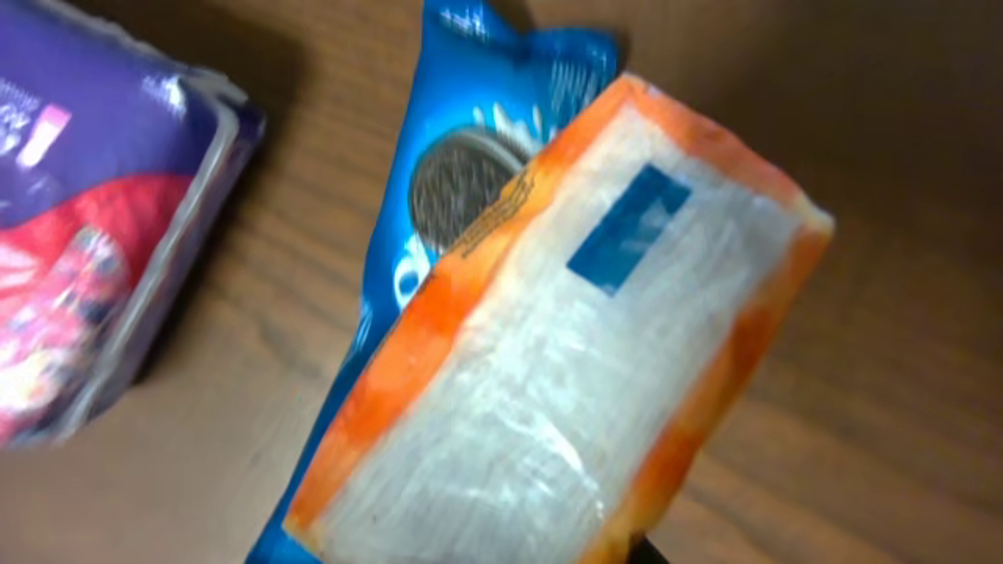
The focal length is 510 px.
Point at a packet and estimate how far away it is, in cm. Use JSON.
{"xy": [555, 376], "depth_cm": 5.7}
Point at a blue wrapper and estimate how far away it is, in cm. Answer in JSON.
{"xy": [506, 83], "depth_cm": 14.2}
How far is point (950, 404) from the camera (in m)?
0.152
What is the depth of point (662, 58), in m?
0.161
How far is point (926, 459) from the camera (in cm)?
15.3
